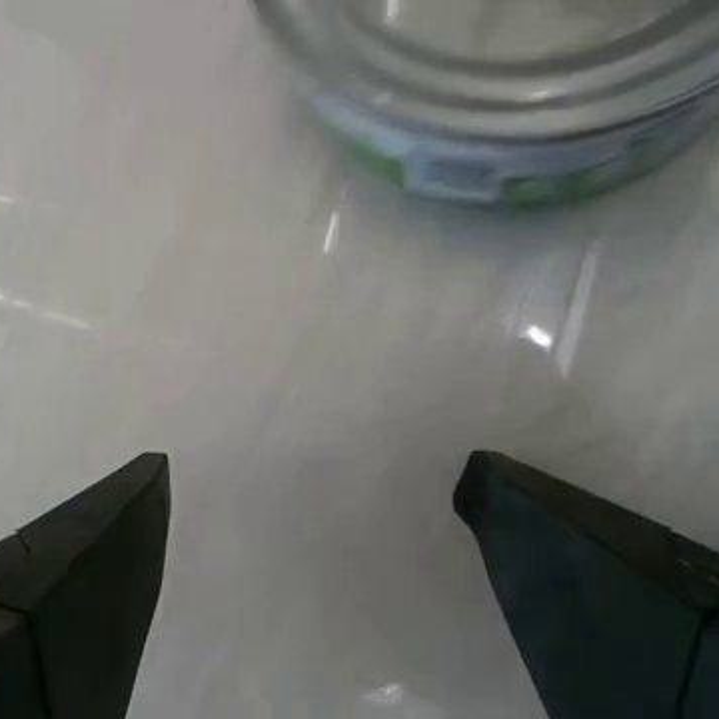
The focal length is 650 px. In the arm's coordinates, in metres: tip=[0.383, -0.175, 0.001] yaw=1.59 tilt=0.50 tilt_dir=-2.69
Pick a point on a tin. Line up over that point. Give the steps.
Tin: at (540, 80)
Spot straight below the gripper: (331, 476)
Offset right in the picture ≈ 0.037 m
Offset up in the picture ≈ 0.067 m
Picture right, in the arm's axes = (cos(yaw), sin(yaw)) = (cos(1.59), sin(1.59)) = (-0.019, 1.000)
Picture up, in the arm's axes = (-sin(yaw), cos(yaw)) = (-1.000, -0.019)
Move = offset right * picture right + offset up * picture up = 0.037 * (-0.019, 1.000) + 0.067 * (-1.000, -0.019) = (-0.068, 0.036) m
New position = tip + move = (0.383, -0.175) + (-0.068, 0.036) = (0.315, -0.139) m
Distance to move = sqrt((-0.068)^2 + 0.036^2) = 0.077 m
Lined up before the move (within 0.02 m)? 0.077 >= 0.02, so no
